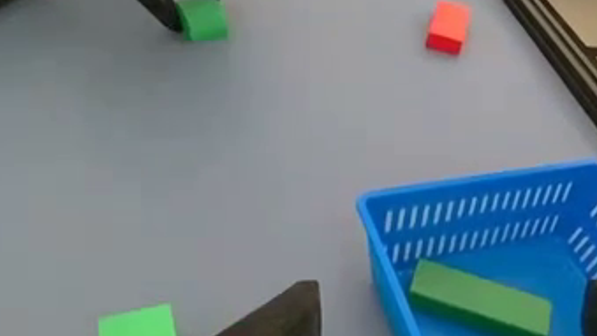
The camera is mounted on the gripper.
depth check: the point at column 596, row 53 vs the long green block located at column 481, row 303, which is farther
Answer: The point at column 596, row 53
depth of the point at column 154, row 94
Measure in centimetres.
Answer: 40.5 centimetres
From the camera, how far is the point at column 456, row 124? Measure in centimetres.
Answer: 40.1 centimetres
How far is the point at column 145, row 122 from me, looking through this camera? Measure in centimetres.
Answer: 38.4 centimetres
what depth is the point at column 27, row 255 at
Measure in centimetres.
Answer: 30.7 centimetres
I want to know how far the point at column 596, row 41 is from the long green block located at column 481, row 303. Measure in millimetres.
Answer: 2225 millimetres
